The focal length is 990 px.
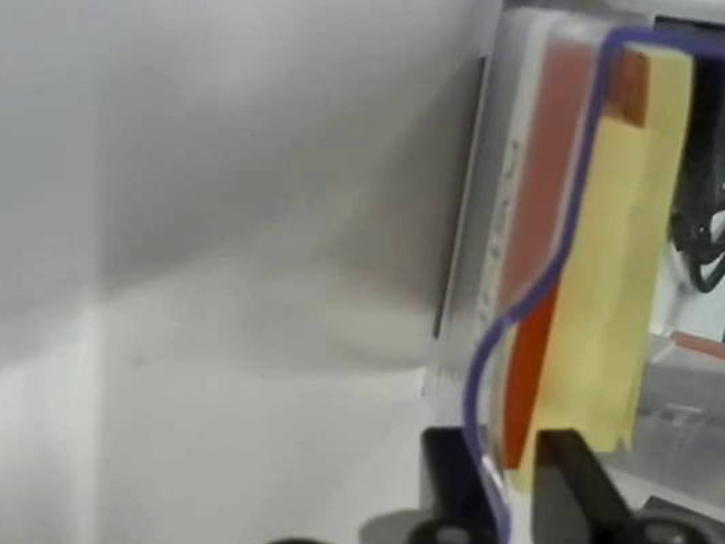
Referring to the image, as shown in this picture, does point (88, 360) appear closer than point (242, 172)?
Yes

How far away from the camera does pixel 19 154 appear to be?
142mm

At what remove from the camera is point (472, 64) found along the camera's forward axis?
0.253 metres

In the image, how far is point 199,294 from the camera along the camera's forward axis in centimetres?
18.6

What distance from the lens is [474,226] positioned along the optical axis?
25.9cm

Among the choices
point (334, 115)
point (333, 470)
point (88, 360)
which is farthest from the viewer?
point (333, 470)

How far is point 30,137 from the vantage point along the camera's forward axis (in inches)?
5.62

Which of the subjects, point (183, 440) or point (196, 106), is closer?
point (196, 106)

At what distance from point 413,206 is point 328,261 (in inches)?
1.42

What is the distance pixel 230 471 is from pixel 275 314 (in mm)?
36

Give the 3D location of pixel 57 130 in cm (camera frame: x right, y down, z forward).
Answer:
(-4.5, -2.1, 14.7)

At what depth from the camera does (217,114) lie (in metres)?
0.176

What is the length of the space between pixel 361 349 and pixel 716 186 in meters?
0.219

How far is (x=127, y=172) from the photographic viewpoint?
0.529 feet

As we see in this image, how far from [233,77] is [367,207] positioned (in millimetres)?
61

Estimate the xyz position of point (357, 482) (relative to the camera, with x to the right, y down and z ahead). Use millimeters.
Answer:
(-1, 58, 269)

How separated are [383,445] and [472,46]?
11.0 centimetres

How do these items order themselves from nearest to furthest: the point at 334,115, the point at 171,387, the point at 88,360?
the point at 88,360 → the point at 171,387 → the point at 334,115

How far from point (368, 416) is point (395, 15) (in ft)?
0.341

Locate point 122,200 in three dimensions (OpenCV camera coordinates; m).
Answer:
(-0.039, -0.011, 0.162)

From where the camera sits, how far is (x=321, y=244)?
0.716ft

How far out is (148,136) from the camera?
0.163 m
